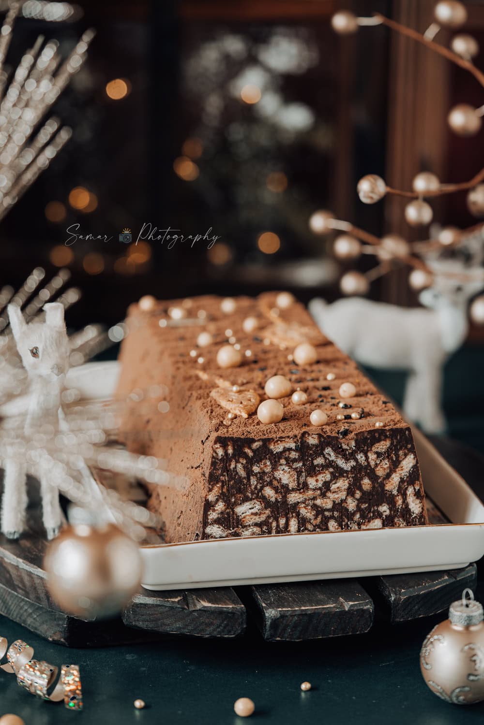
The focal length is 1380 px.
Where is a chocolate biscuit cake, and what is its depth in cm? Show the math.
Position in the image: (252, 436)
Edge pixels: (124, 340), (427, 521)
Size in the image = sqrt((427 - 124)^2 + (521 - 340)^2) = 353 px
True size ≈ 16.2 cm
Distance = focal length * true size / size in the image = 1380 * 16.2 / 353 = 63.3 cm
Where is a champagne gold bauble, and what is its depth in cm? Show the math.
Position in the image: (93, 571)
Edge pixels: (45, 569), (141, 571)
Size in the image = sqrt((141 - 45)^2 + (571 - 569)^2) = 96 px
True size ≈ 3.4 cm
Distance = focal length * true size / size in the image = 1380 * 3.4 / 96 = 48.9 cm
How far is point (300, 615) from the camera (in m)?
0.587
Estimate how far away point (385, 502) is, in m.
0.622
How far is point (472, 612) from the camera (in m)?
0.560
